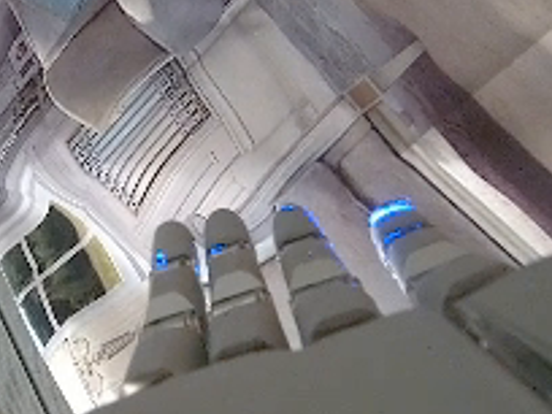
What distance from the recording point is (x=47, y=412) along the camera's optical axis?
1.628 m

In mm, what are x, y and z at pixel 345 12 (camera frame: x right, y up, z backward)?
(56, 172, -622)

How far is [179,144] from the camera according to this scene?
0.687m

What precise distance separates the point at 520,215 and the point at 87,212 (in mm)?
522

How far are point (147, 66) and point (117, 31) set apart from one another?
0.280ft

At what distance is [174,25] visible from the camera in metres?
0.724

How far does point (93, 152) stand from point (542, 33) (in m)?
0.477

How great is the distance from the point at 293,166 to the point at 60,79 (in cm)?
39.2

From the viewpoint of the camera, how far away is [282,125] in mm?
633

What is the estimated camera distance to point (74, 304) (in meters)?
0.847

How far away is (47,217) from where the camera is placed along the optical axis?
905 millimetres

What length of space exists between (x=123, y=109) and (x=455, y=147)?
0.375 metres

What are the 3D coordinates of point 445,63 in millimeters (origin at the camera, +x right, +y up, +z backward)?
(131, 113, -580)

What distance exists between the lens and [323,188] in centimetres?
61.5

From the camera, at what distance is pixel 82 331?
828 millimetres

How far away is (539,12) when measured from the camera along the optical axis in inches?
21.97

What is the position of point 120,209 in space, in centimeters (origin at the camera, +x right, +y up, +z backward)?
(-20.6, -0.3, -77.4)
